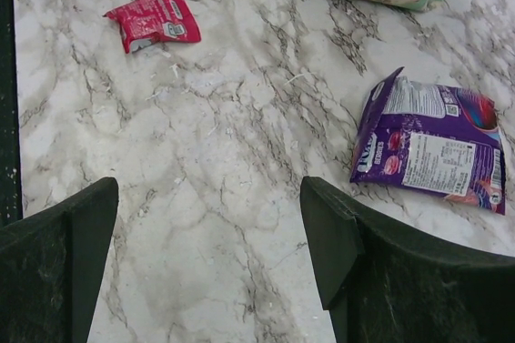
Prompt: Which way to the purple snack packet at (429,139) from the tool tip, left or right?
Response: It's right for the purple snack packet at (429,139).

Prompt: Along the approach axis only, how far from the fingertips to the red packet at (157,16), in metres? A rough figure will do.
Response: 0.29 metres or so.

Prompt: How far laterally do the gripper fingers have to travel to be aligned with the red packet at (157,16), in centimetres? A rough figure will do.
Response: Looks like 7 centimetres left.

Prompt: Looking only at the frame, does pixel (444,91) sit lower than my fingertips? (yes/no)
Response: No.

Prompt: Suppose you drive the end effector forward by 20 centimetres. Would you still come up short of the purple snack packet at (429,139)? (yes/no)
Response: no

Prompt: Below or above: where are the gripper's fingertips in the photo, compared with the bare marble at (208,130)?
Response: In the photo, the gripper's fingertips are below the bare marble at (208,130).

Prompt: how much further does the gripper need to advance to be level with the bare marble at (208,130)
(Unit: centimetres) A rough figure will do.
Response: Approximately 16 centimetres.

